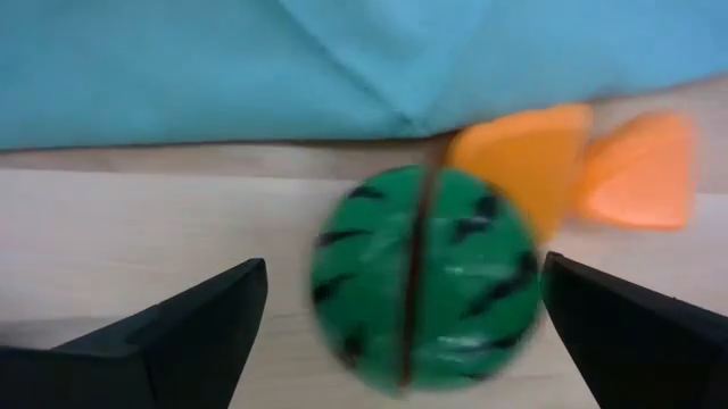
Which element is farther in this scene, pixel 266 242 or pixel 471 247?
pixel 266 242

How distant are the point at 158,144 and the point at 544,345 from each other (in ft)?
0.578

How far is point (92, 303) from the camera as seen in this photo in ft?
0.389

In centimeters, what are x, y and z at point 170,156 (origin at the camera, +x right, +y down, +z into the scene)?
(-6.8, -1.8, 12.5)

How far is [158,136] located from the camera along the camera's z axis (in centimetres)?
11.6

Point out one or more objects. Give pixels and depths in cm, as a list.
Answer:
- green striped ball [421, 278]: 8.7 cm

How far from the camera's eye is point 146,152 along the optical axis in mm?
123

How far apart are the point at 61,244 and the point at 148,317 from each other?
2.93 inches

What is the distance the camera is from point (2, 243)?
4.44 inches

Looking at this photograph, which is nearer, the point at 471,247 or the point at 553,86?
the point at 471,247

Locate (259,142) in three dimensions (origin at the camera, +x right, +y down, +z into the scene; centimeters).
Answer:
(-3.9, -2.4, 13.3)

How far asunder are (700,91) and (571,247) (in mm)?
114

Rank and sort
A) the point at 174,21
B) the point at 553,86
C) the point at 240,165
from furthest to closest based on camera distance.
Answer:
the point at 553,86, the point at 240,165, the point at 174,21

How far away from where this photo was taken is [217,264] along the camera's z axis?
0.423 ft

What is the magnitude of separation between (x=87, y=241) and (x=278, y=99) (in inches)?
3.05

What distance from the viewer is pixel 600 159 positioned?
0.133 metres

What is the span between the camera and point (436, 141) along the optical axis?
15.1 centimetres

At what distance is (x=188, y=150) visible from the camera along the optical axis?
4.99 inches
